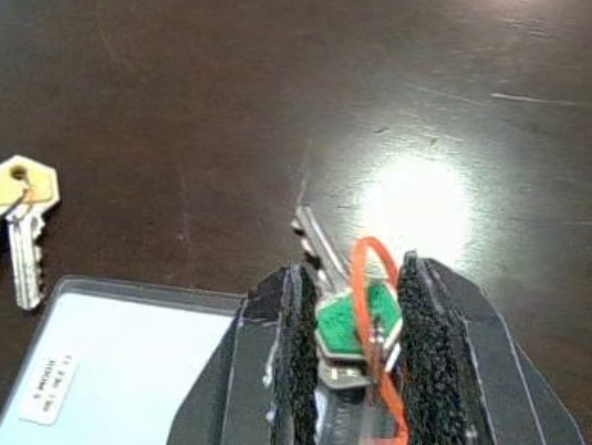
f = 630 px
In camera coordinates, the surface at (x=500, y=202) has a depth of 166 millimeters.
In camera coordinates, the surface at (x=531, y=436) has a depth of 70 millimeters.
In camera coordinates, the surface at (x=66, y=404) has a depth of 156 millimeters.
